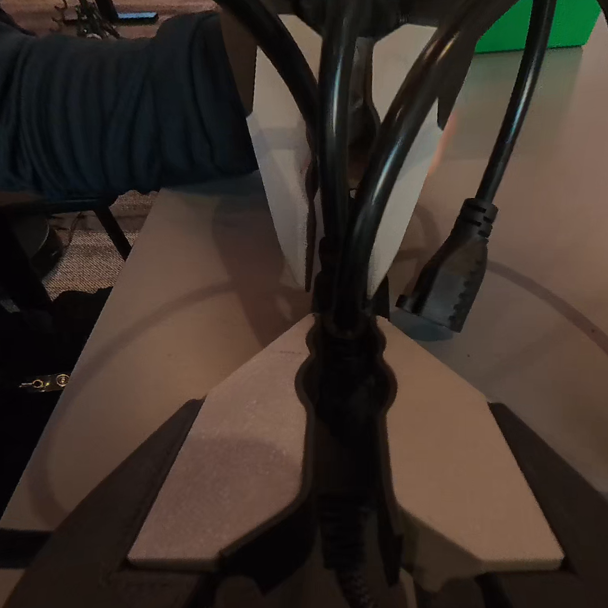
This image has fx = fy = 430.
### Which of point (212, 61) and point (30, 23) is the camera farther from?
1: point (212, 61) 2: point (30, 23)
2

### Camera-to-point (69, 251) range?
1: 0.711 metres 2: 1.538 metres
2

### How far from the camera would you say point (491, 138) is?
1: 2.874 metres 2: 1.402 metres 3: 0.683 metres 4: 0.333 metres
4

### Point (46, 511) or point (220, 189): which one is farther away from the camera?
1: point (220, 189) 2: point (46, 511)
1

### Find the depth of point (279, 593).
1: 0.099 metres 2: 0.149 metres
2

### Tell me how far it is between point (491, 138) and point (279, 593).
1: 1.570 metres 2: 0.561 metres 3: 0.336 metres 4: 0.939 metres
3

